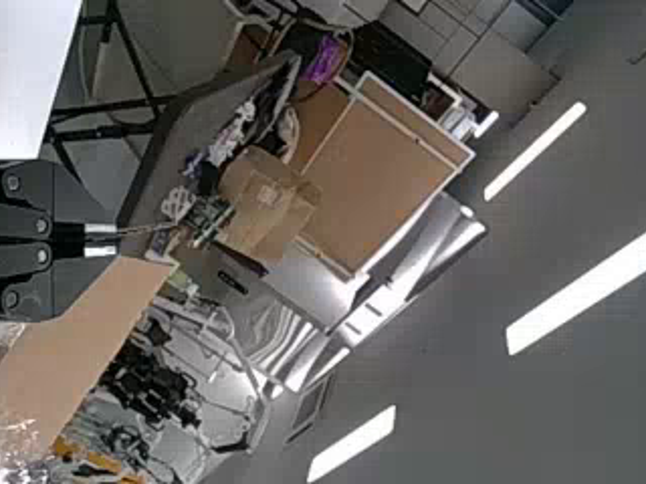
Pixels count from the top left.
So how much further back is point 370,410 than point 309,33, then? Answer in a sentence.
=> Measured from the camera, point 370,410 sits behind point 309,33 by 1.7 m.
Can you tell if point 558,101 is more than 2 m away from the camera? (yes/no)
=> yes
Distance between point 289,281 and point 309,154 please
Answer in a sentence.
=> Measured point to point, point 289,281 and point 309,154 are 1.8 m apart.
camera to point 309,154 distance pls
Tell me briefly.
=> Judging by eye, point 309,154 is 3.1 m from the camera.
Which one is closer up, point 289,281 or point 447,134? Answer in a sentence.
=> In the depth comparison of point 289,281 and point 447,134, the closer one is point 447,134.
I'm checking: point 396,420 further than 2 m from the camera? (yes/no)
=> yes
